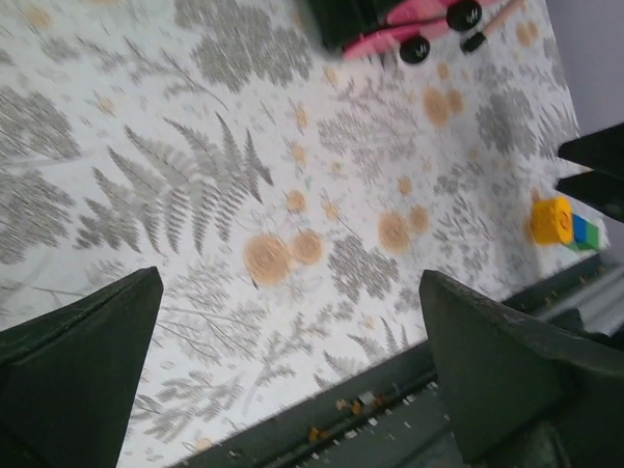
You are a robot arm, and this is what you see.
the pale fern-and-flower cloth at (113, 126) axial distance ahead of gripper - 16.1 centimeters
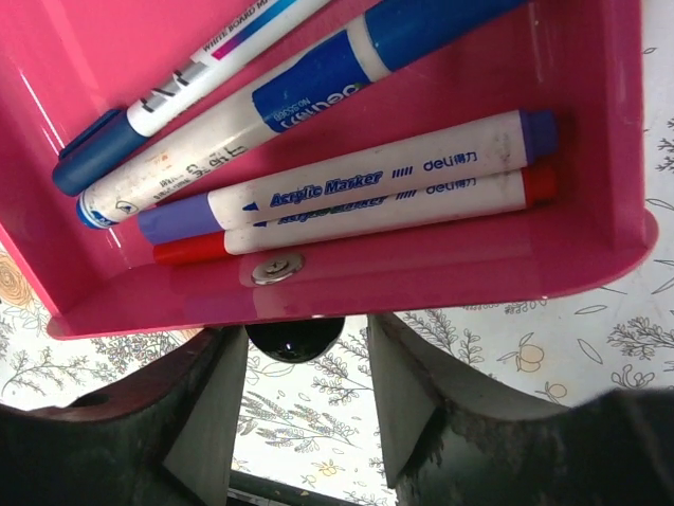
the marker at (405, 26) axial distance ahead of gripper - 1.8 centimeters
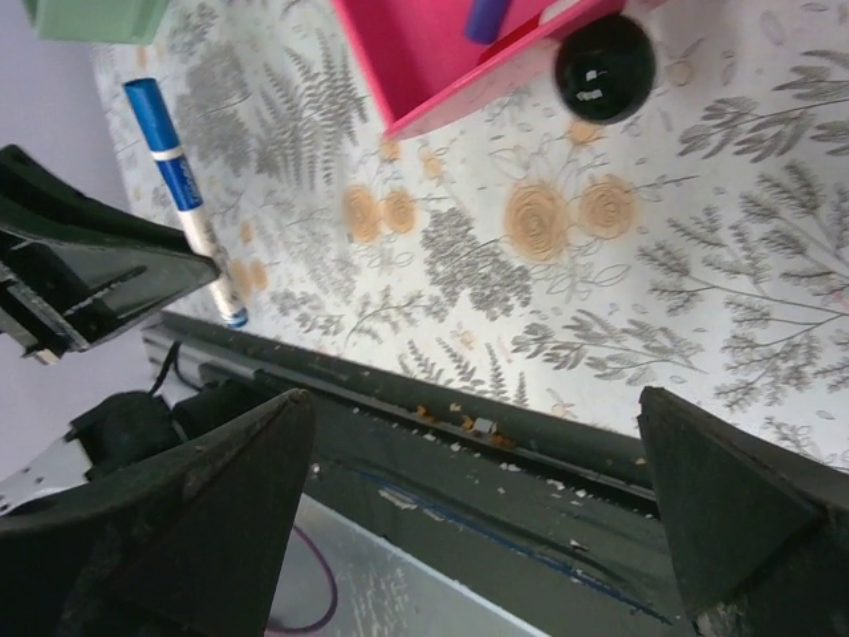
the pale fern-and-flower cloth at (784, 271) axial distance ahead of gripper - 7.6 centimeters
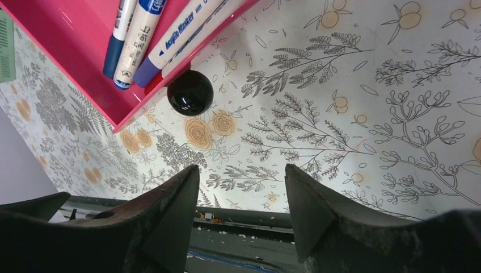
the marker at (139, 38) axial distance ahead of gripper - 7.4 centimeters
